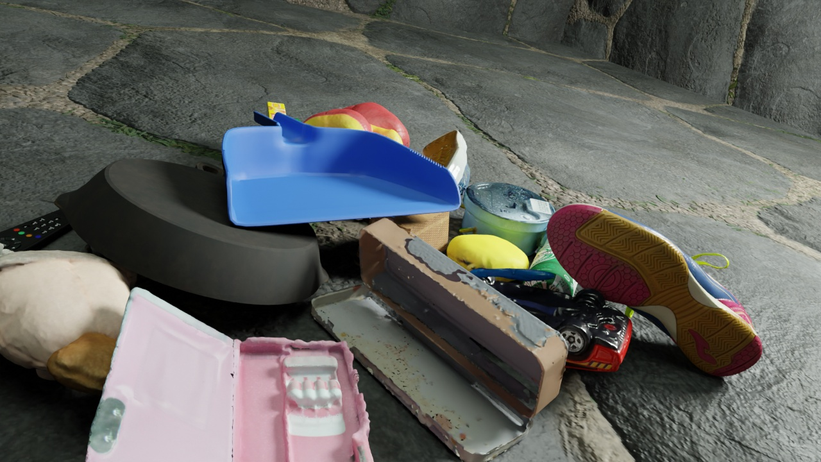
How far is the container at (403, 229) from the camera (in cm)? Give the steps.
Edges: (359, 259), (449, 214)
Actual size parallel to the image plane ≈ 11.1 cm
Apparent size = sqrt((449 - 359)^2 + (259 - 214)^2) = 101 px
Focal length ≈ 590 px
Depth = focal length * actual size / apparent size = 590 * 11.1 / 101 = 64.8 cm
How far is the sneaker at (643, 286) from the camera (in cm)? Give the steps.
Edges: (553, 214), (760, 358)
Actual size parallel to the image plane ≈ 25.1 cm
Apparent size = sqrt((760 - 553)^2 + (358 - 214)^2) = 252 px
Depth = focal length * actual size / apparent size = 590 * 25.1 / 252 = 58.8 cm
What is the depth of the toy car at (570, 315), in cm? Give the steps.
Edges: (471, 271), (617, 369)
Actual size parallel to the image plane ≈ 16.4 cm
Apparent size = sqrt((617 - 471)^2 + (369 - 271)^2) = 176 px
Depth = focal length * actual size / apparent size = 590 * 16.4 / 176 = 55.0 cm
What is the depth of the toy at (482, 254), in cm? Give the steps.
Edges: (446, 255), (524, 253)
Actual size parallel to the image plane ≈ 8.8 cm
Apparent size = sqrt((524 - 446)^2 + (255 - 253)^2) = 78 px
Depth = focal length * actual size / apparent size = 590 * 8.8 / 78 = 66.6 cm
